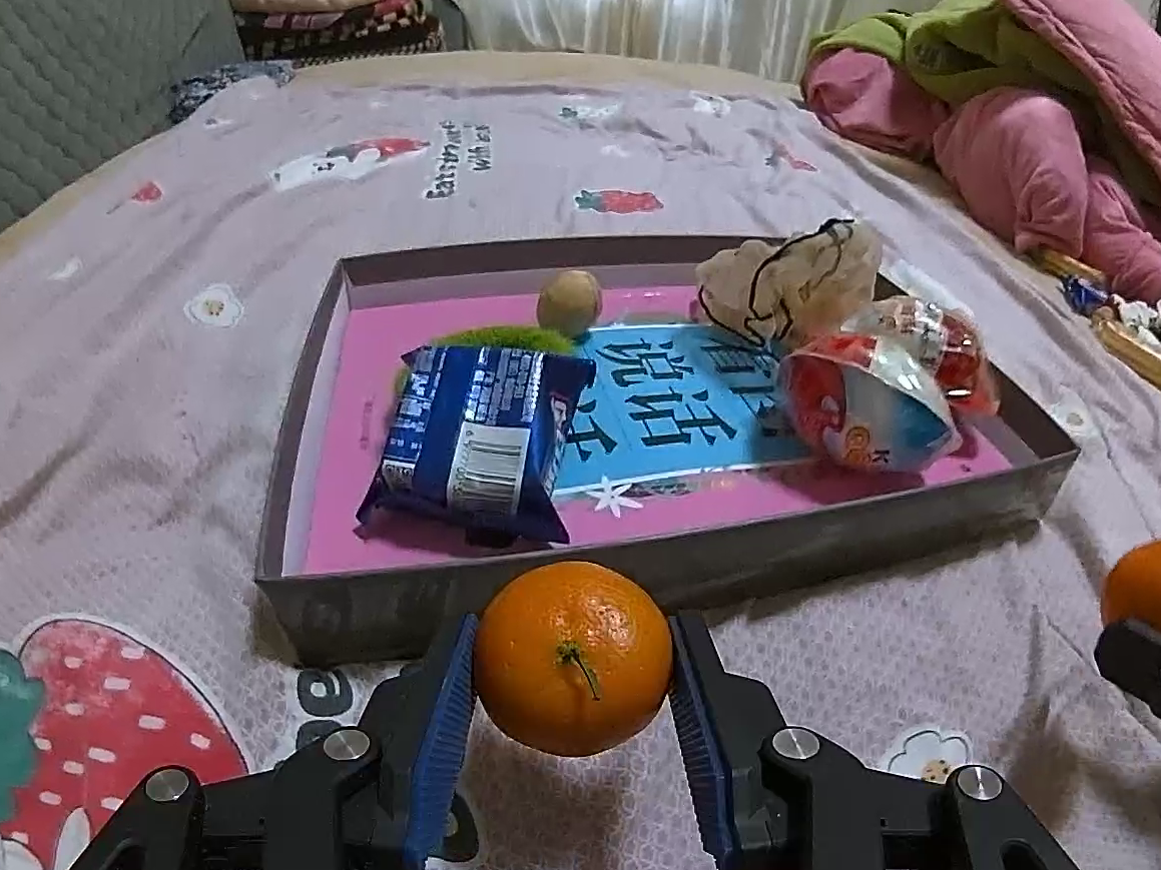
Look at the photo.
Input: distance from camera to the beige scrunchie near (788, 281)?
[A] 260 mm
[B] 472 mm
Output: [A]
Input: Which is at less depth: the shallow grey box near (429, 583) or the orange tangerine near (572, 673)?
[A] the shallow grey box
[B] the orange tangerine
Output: [B]
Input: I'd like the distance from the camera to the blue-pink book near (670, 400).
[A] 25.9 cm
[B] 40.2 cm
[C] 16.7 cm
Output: [A]
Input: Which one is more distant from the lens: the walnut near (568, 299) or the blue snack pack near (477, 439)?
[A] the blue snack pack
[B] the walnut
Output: [B]
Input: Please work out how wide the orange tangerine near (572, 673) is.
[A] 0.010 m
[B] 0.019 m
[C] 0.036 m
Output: [C]
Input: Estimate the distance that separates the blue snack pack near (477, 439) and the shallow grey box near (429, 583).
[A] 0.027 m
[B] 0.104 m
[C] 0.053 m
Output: [C]
